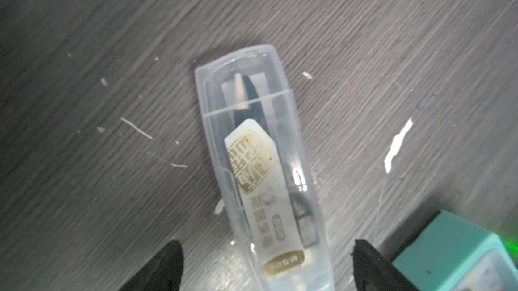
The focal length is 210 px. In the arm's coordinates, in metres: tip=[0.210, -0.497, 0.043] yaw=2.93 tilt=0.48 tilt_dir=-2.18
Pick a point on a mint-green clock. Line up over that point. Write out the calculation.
Mint-green clock: at (462, 266)
Going straight down, the gripper lands at: (262, 252)
Offset right in the picture ~ 0.108 m
Offset up in the picture ~ -0.016 m
Picture right, in the arm's axes = (cos(yaw), sin(yaw)) = (cos(2.93), sin(2.93)) = (-0.978, 0.210)
Picture up, in the arm's axes = (-sin(yaw), cos(yaw)) = (-0.210, -0.978)
Move = offset right * picture right + offset up * picture up = 0.108 * (-0.978, 0.210) + (-0.016) * (-0.210, -0.978) = (-0.102, 0.038) m
Target = tip + move = (0.210, -0.497) + (-0.102, 0.038) = (0.108, -0.459) m
Length of the move = sqrt((-0.102)**2 + 0.038**2) = 0.109 m
Lined up before the move (within 0.02 m)? 0.109 >= 0.02, so no
